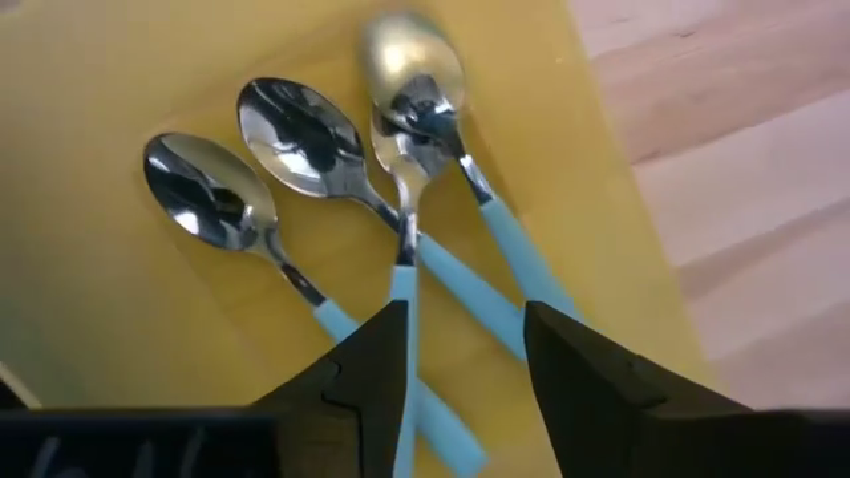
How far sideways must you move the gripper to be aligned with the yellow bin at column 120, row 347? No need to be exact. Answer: 12 cm left.
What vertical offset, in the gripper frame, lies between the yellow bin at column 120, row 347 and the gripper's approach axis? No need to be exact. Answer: 3 cm down.
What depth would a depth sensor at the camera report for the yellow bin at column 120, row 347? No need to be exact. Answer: 15 cm.
